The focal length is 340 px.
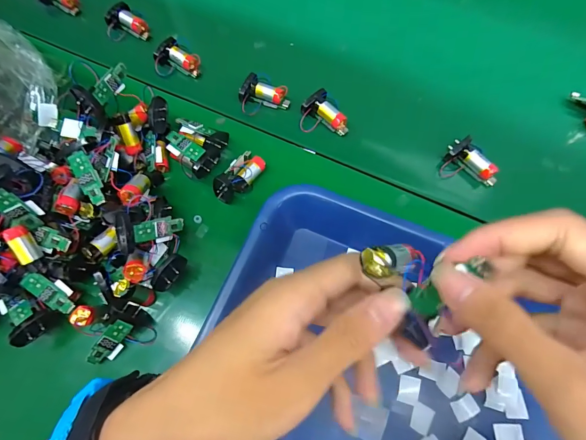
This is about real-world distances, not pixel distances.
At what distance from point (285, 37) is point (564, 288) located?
369 millimetres

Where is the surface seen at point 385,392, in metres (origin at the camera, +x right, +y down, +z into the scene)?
(0.071, 0.133, 0.268)

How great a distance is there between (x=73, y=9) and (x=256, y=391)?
501 millimetres

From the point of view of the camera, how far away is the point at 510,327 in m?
0.132

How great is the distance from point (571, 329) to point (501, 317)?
58 mm

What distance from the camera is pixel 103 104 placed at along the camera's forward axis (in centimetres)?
30.5

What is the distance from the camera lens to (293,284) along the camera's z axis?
16.1 cm

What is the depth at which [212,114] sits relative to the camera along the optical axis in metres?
0.369

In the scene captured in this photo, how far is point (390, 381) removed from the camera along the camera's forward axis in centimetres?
27.0

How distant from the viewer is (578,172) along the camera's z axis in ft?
1.126

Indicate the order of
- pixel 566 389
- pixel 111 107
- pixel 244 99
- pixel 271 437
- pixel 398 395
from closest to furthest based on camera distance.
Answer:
pixel 566 389 < pixel 271 437 < pixel 398 395 < pixel 111 107 < pixel 244 99

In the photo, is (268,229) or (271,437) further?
(268,229)

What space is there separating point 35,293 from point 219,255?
0.145 m

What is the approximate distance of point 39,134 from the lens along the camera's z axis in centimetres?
32.1

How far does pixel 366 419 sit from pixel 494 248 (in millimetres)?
183

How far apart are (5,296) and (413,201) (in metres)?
0.350

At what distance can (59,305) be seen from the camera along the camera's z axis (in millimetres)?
274

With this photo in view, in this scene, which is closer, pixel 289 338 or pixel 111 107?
pixel 289 338

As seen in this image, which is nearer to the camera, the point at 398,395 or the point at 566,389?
the point at 566,389

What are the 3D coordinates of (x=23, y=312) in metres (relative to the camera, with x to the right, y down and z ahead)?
(-0.210, 0.071, 0.267)

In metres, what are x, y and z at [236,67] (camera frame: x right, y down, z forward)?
(-0.064, -0.172, 0.390)

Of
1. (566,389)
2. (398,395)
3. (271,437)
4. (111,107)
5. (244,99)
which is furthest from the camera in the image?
(244,99)

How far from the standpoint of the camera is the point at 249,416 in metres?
0.145
